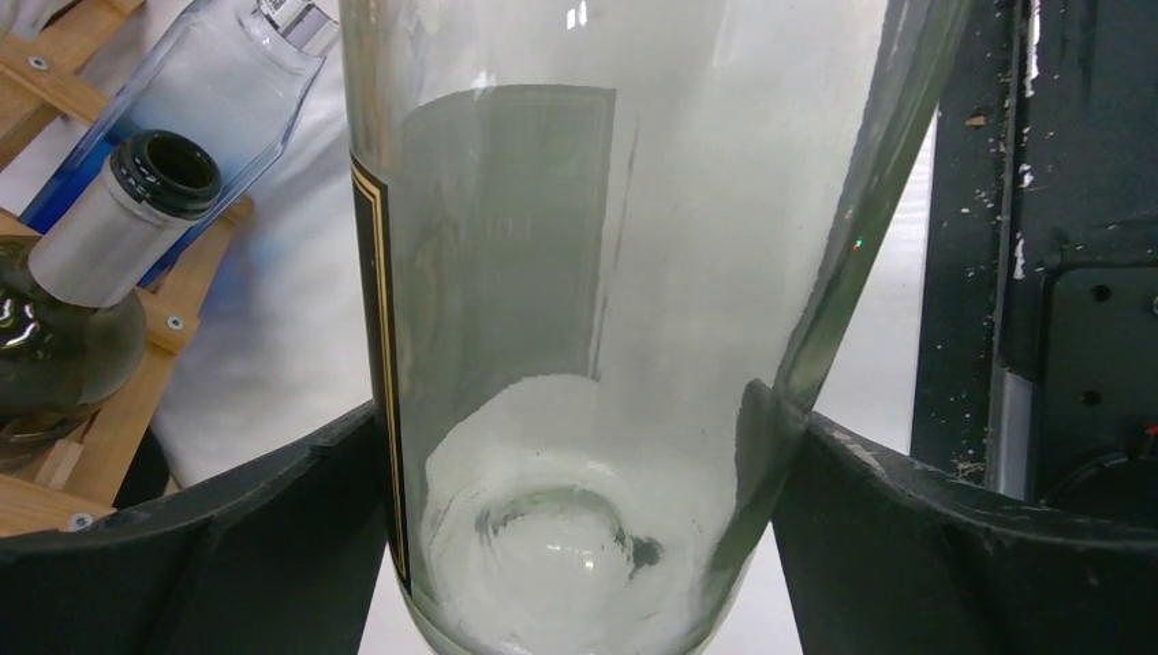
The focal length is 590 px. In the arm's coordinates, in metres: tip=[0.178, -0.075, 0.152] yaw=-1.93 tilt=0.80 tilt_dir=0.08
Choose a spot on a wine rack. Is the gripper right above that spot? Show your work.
Wine rack: at (58, 494)
Where the gripper would land: (580, 402)
Error right in the picture ≈ -0.205 m
Error up in the picture ≈ -0.054 m
Picture right, in the arm's axes = (cos(yaw), sin(yaw)) = (cos(-1.93), sin(-1.93)) = (-0.352, -0.936)
Picture up, in the arm's axes = (-sin(yaw), cos(yaw)) = (0.936, -0.352)
Move = error right × picture right + error up × picture up = -0.205 × (-0.352, -0.936) + (-0.054) × (0.936, -0.352) = (0.022, 0.211) m
New position = tip + move = (0.178, -0.075) + (0.022, 0.211) = (0.200, 0.136) m
Length of the move = √(0.022² + 0.211²) = 0.212 m
Lined up (within 0.02 m)? 0.212 ≥ 0.02, so no
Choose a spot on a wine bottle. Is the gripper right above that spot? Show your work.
Wine bottle: at (70, 269)
Where the gripper would land: (580, 402)
Error right in the picture ≈ -0.174 m
Error up in the picture ≈ 0.031 m
Picture right, in the arm's axes = (cos(yaw), sin(yaw)) = (cos(-1.93), sin(-1.93)) = (-0.352, -0.936)
Picture up, in the arm's axes = (-sin(yaw), cos(yaw)) = (0.936, -0.352)
Move = error right × picture right + error up × picture up = -0.174 × (-0.352, -0.936) + 0.031 × (0.936, -0.352) = (0.090, 0.152) m
New position = tip + move = (0.178, -0.075) + (0.090, 0.152) = (0.268, 0.077) m
Length of the move = √(0.090² + 0.152²) = 0.177 m
Lined up (within 0.02 m)? 0.177 ≥ 0.02, so no
